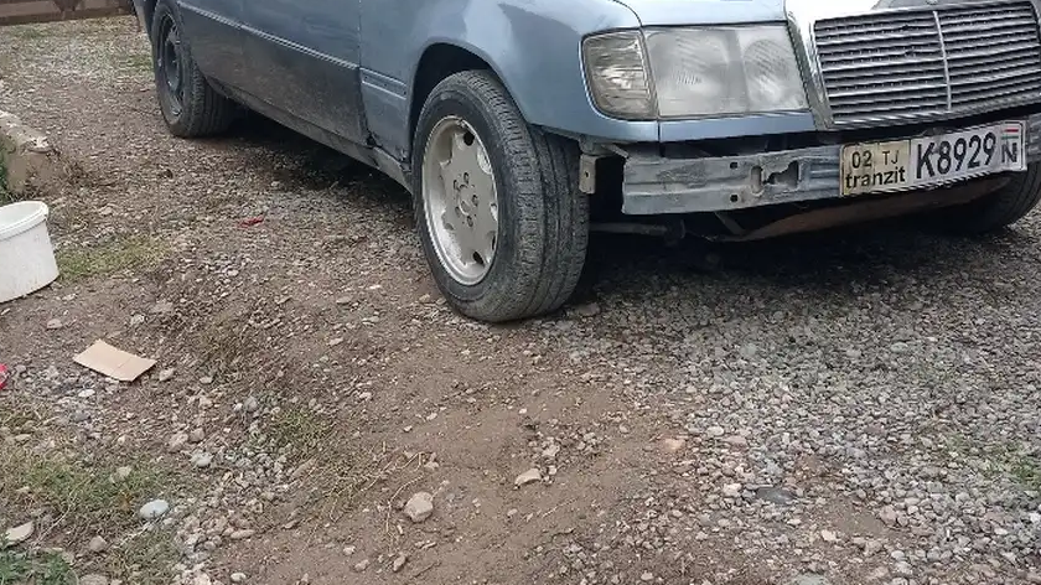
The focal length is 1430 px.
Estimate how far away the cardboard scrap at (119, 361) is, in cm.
415.2
